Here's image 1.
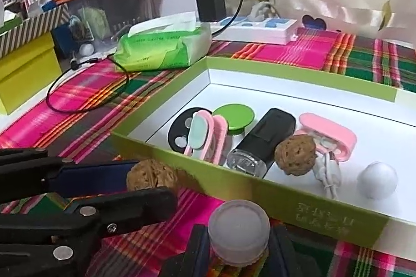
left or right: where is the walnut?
right
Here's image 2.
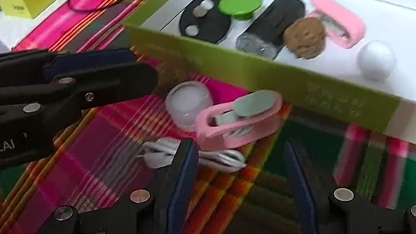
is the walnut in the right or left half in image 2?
right
